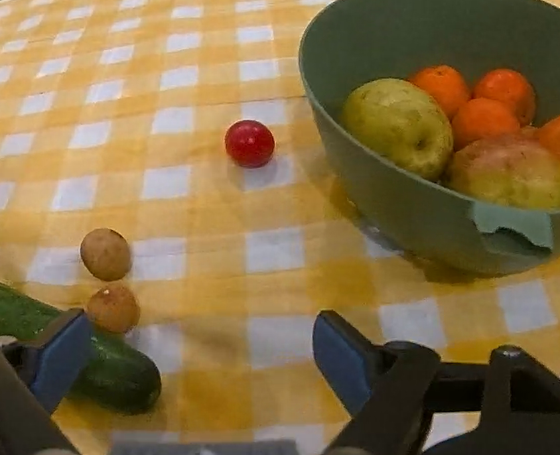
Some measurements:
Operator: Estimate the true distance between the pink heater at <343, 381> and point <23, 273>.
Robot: Not in view.
Operator: Find a green bowl. Give the pixel, then the depth in centimetres.
Robot: <476, 52>, 31.0 centimetres
